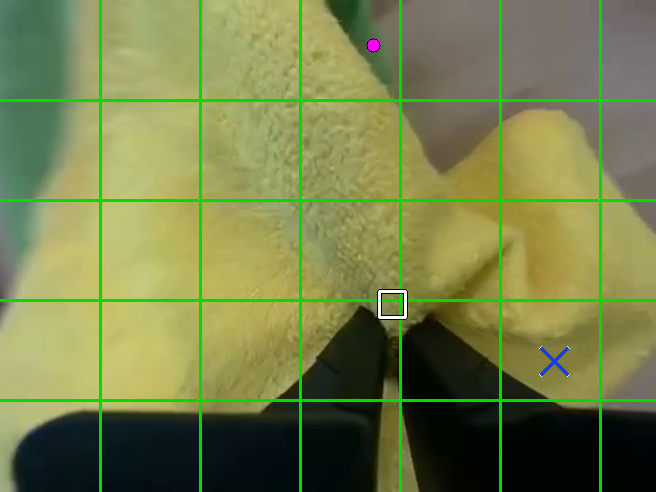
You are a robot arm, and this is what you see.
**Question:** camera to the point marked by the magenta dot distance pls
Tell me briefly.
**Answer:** Roughly 14.6 cm.

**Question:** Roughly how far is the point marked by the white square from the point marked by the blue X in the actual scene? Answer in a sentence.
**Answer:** It comes to 5.7 cm.

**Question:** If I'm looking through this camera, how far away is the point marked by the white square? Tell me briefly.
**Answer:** Depth: 10.0 cm.

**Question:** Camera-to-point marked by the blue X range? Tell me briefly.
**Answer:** 12.1 cm from the camera.

